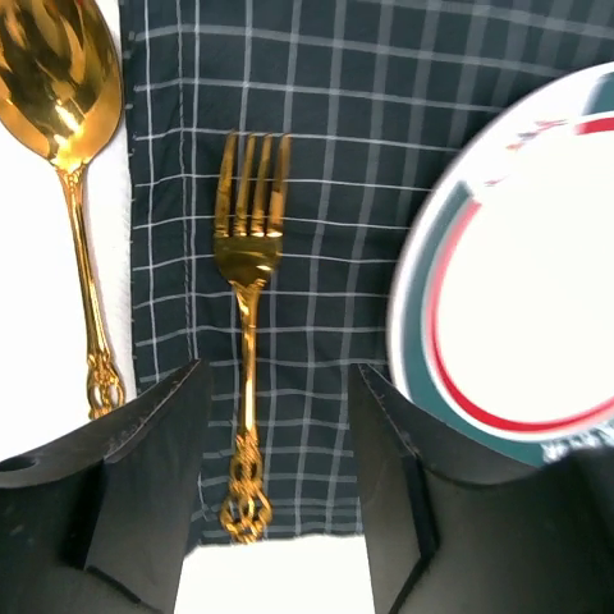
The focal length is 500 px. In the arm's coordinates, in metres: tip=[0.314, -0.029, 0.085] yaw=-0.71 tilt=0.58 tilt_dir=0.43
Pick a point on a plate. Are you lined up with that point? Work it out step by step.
Plate: at (572, 244)
Spot straight below the gripper: (244, 302)
Error right in the image: about 0.153 m
Error up in the image: about 0.018 m
Image right, in the arm's axes = (cos(yaw), sin(yaw)) = (cos(-0.71), sin(-0.71)) = (0.758, -0.652)
Image up, in the arm's axes = (-sin(yaw), cos(yaw)) = (0.652, 0.758)
Move = error right * image right + error up * image up = 0.153 * (0.758, -0.652) + 0.018 * (0.652, 0.758) = (0.128, -0.086) m
Target = tip + move = (0.314, -0.029) + (0.128, -0.086) = (0.442, -0.115) m
Length of the move = sqrt(0.128^2 + (-0.086)^2) = 0.154 m
Lined up (within 0.02 m)? 0.154 >= 0.02, so no
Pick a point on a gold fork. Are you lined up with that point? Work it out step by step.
Gold fork: at (246, 321)
Spot straight below the gripper: (244, 302)
Error right in the image: about 0.000 m
Error up in the image: about -0.008 m
Image right, in the arm's axes = (cos(yaw), sin(yaw)) = (cos(-0.71), sin(-0.71)) = (0.758, -0.652)
Image up, in the arm's axes = (-sin(yaw), cos(yaw)) = (0.652, 0.758)
Move = error right * image right + error up * image up = 0.000 * (0.758, -0.652) + (-0.008) * (0.652, 0.758) = (-0.005, -0.006) m
Target = tip + move = (0.314, -0.029) + (-0.005, -0.006) = (0.309, -0.035) m
Length of the move = sqrt((-0.005)^2 + (-0.006)^2) = 0.008 m
Lined up (within 0.02 m)? 0.008 < 0.02, so yes
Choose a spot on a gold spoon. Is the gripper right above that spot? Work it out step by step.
Gold spoon: at (74, 168)
Spot straight below the gripper: (244, 302)
Error right in the image: about -0.058 m
Error up in the image: about 0.055 m
Image right, in the arm's axes = (cos(yaw), sin(yaw)) = (cos(-0.71), sin(-0.71)) = (0.758, -0.652)
Image up, in the arm's axes = (-sin(yaw), cos(yaw)) = (0.652, 0.758)
Move = error right * image right + error up * image up = -0.058 * (0.758, -0.652) + 0.055 * (0.652, 0.758) = (-0.008, 0.080) m
Target = tip + move = (0.314, -0.029) + (-0.008, 0.080) = (0.306, 0.051) m
Length of the move = sqrt((-0.008)^2 + 0.080^2) = 0.080 m
Lined up (within 0.02 m)? 0.080 >= 0.02, so no
